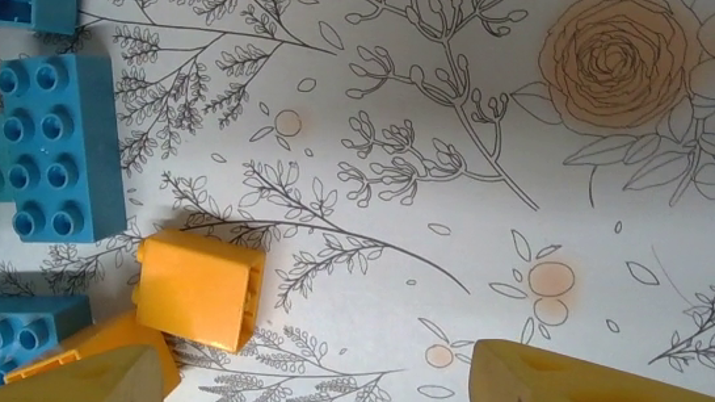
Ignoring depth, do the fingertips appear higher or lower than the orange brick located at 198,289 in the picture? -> Lower
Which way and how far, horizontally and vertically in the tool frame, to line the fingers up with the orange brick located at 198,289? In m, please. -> Left by 0.037m / down by 0.034m
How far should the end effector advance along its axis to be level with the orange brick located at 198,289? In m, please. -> 0.066m
